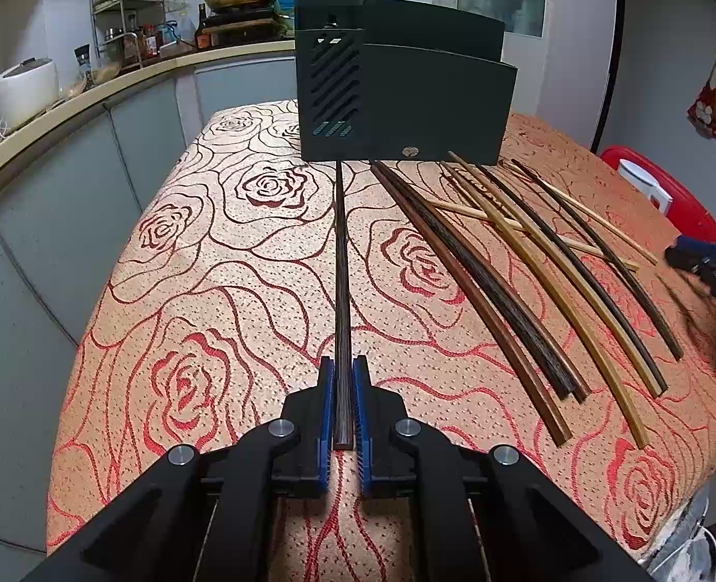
Q: How much further from the camera does the spot at pixel x=317, y=103 appear to be than the spot at pixel x=433, y=229? Give it in cm.
A: 3.6 centimetres.
Q: Find the real distance, not the image one, between the spot at pixel x=317, y=103 and the spot at pixel x=286, y=215. Give it in cm.
A: 11.5 centimetres.
Q: When you look at this picture and think about how far things are from the camera, which would you say is nearer, the spot at pixel x=117, y=491 or the spot at pixel x=286, y=215?
A: The spot at pixel x=117, y=491.
Q: I want to know how far the spot at pixel x=477, y=406 is from the camera. Give it in cm.
A: 12.3 centimetres.
Q: how far is the spot at pixel x=477, y=406 from the spot at pixel x=433, y=229 in real life
Give it in cm.
A: 12.1 centimetres.
